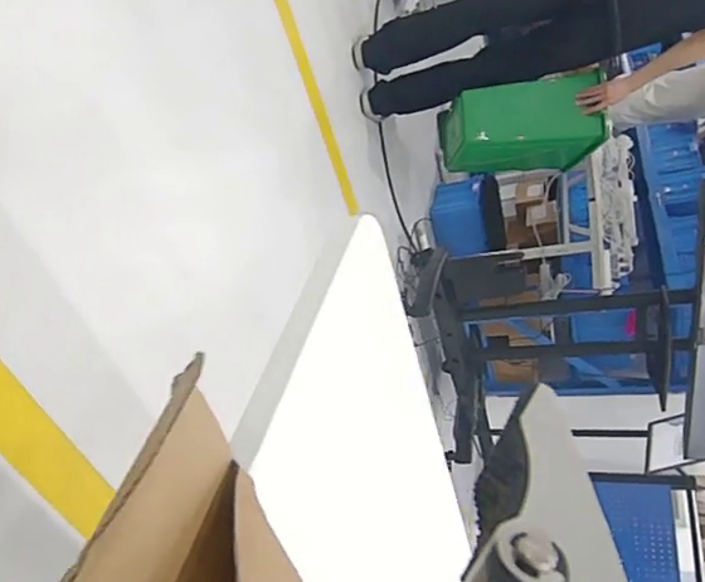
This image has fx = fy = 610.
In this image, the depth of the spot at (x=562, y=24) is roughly 2.21 m.
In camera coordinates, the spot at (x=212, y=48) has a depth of 1.43 m.
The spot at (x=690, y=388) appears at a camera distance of 2.71 m.
